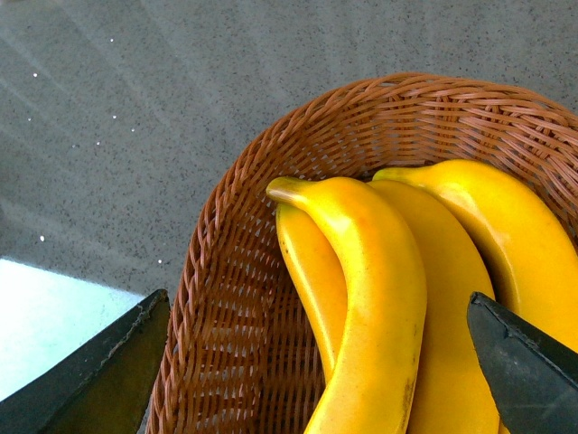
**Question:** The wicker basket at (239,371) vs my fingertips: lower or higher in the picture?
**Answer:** lower

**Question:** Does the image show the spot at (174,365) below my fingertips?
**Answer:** yes

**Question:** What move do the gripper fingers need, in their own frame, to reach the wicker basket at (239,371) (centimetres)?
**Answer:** 4 left, 11 down, 6 forward

